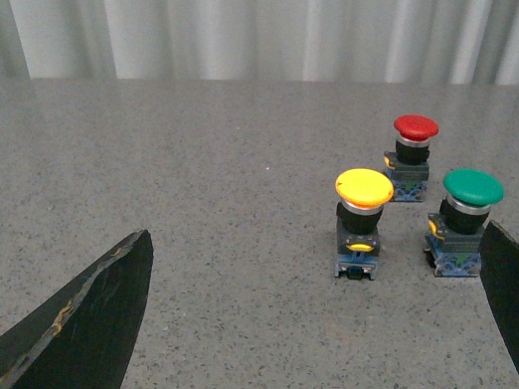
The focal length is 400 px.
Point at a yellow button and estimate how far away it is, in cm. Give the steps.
Pixel: (365, 187)
Edge pixels: (336, 188), (393, 188)
Span in pixels = 393 - 336 = 57 px
Real span ≈ 3.8 cm
Depth = focal length * real span / span in pixels = 400 * 3.8 / 57 = 26.7 cm
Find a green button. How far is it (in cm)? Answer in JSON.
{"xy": [475, 187], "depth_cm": 26.6}
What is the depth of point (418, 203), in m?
0.375
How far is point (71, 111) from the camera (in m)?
0.555
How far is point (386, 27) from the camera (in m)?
0.643
